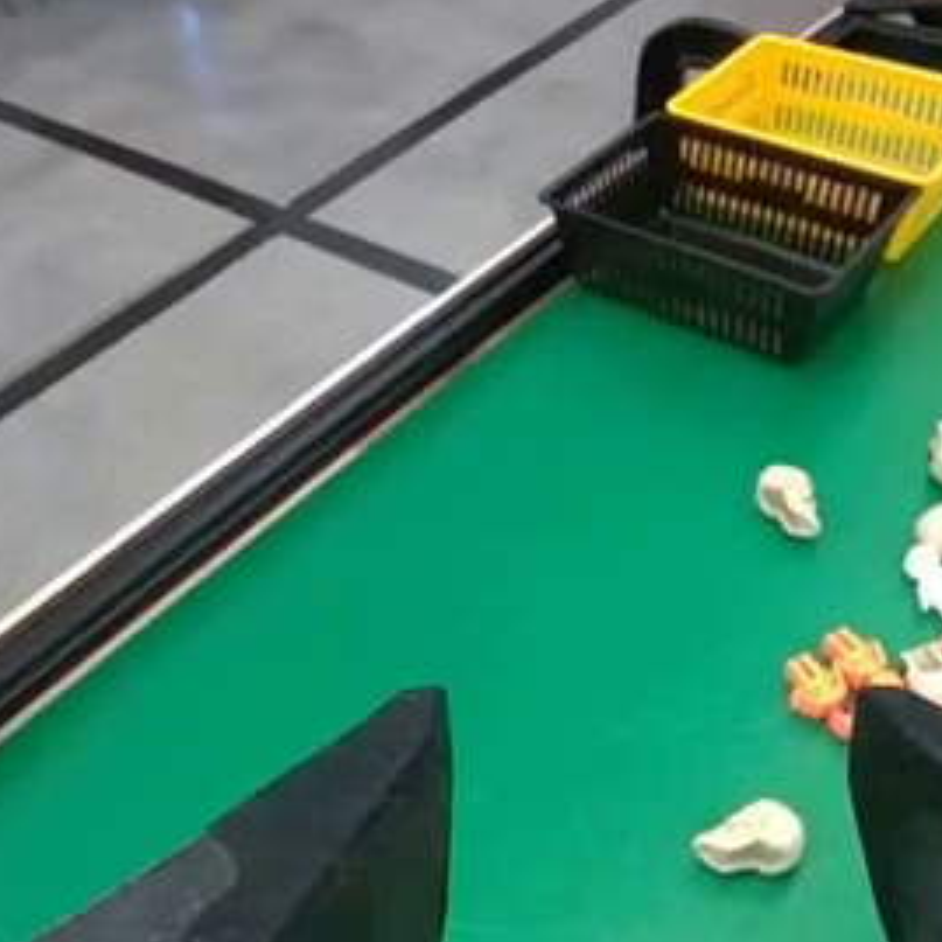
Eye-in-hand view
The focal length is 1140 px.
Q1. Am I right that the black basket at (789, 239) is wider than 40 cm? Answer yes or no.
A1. no

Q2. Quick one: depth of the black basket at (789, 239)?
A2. I'd estimate 58.0 cm.

